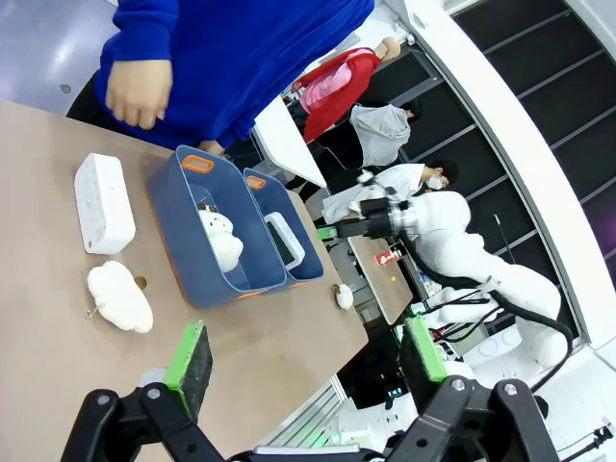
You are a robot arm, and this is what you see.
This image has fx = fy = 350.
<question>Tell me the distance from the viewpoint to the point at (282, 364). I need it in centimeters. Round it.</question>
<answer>~67 centimeters.</answer>
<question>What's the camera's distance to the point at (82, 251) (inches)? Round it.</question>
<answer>~16 inches.</answer>
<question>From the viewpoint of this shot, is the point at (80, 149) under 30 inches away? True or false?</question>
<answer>True.</answer>
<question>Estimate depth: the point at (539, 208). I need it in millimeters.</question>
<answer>~3168 millimeters.</answer>
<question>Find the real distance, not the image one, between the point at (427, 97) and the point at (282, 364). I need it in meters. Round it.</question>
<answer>~3.77 meters.</answer>
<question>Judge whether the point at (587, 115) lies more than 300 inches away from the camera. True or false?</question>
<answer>False.</answer>
